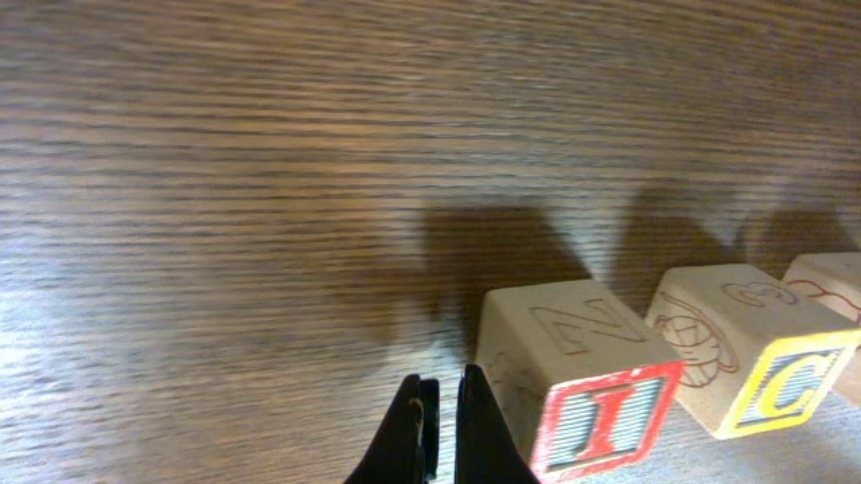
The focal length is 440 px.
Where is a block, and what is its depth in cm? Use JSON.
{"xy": [763, 343], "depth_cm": 8.9}
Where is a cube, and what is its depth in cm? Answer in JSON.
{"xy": [824, 274], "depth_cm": 11.9}
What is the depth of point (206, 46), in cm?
6.7
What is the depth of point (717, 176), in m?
0.11
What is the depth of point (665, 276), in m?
0.11
